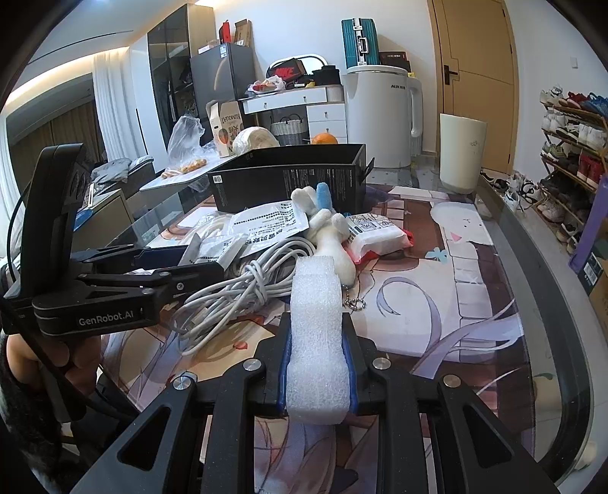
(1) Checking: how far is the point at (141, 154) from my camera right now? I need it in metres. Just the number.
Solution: 2.484
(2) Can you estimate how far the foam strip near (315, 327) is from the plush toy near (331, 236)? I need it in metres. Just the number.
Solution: 0.103
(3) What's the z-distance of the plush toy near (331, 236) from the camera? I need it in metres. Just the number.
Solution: 0.191
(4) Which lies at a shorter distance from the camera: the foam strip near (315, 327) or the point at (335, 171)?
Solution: foam strip near (315, 327)
